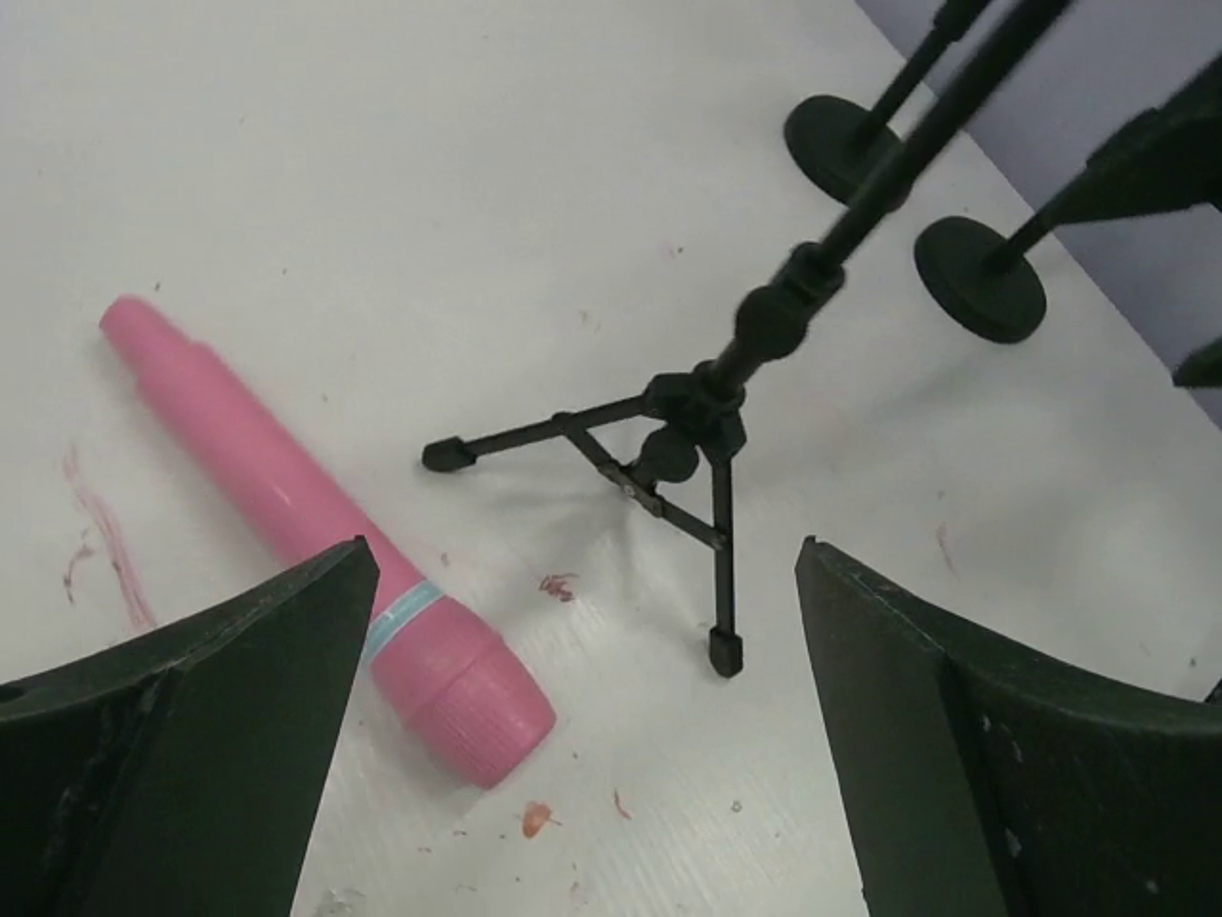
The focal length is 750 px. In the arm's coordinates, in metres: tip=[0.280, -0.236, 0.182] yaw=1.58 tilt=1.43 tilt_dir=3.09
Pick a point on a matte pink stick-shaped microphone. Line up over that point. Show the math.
Matte pink stick-shaped microphone: pixel (447, 673)
Going straight down, the gripper lands at: (458, 704)
Gap right in the image ~ -0.005 m
Gap up in the image ~ 0.009 m
Image right, in the arm's axes = (cos(yaw), sin(yaw)) = (cos(1.58), sin(1.58)) = (-0.009, 1.000)
Image up, in the arm's axes = (-sin(yaw), cos(yaw)) = (-1.000, -0.009)
Move = gap right * image right + gap up * image up = -0.005 * (-0.009, 1.000) + 0.009 * (-1.000, -0.009) = (-0.009, -0.005) m
New position = tip + move = (0.280, -0.236) + (-0.009, -0.005) = (0.271, -0.241) m
Length of the move = sqrt((-0.009)**2 + (-0.005)**2) = 0.010 m
Lined up already (within 0.02 m)? 0.010 < 0.02, so yes
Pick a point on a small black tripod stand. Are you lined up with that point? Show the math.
Small black tripod stand: pixel (697, 402)
Going straight down, the gripper lands at: (458, 704)
Gap right in the image ~ 0.064 m
Gap up in the image ~ 0.098 m
Image right, in the arm's axes = (cos(yaw), sin(yaw)) = (cos(1.58), sin(1.58)) = (-0.009, 1.000)
Image up, in the arm's axes = (-sin(yaw), cos(yaw)) = (-1.000, -0.009)
Move = gap right * image right + gap up * image up = 0.064 * (-0.009, 1.000) + 0.098 * (-1.000, -0.009) = (-0.099, 0.063) m
New position = tip + move = (0.280, -0.236) + (-0.099, 0.063) = (0.181, -0.173) m
Length of the move = sqrt((-0.099)**2 + 0.063**2) = 0.117 m
Lined up (within 0.02 m)? 0.117 >= 0.02, so no
